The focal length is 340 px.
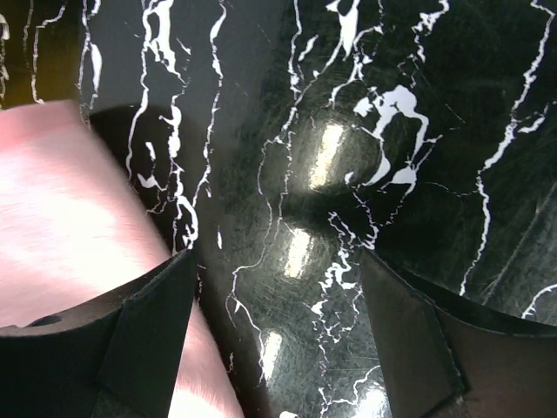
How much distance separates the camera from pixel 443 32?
123 mm

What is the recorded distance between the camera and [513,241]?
0.426 ft

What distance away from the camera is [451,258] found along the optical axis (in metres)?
0.14

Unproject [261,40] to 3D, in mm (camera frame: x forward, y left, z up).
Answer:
(156, 9, 79)

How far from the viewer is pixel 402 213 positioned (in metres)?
0.15

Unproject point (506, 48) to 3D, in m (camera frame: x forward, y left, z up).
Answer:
(0.116, -0.078, 0.057)

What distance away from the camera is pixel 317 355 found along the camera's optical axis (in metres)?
0.19

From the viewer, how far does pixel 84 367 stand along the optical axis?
6.5cm

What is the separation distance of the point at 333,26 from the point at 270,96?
0.04 metres

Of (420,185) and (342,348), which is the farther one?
(342,348)

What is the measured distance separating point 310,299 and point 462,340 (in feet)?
0.38

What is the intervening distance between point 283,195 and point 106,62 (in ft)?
0.46

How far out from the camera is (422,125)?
0.14 meters

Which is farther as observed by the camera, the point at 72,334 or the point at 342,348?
the point at 342,348

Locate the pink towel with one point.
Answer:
(61, 205)

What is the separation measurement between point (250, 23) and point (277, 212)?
0.295 feet

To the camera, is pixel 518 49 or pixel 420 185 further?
pixel 420 185

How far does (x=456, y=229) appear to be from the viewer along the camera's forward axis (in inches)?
5.44
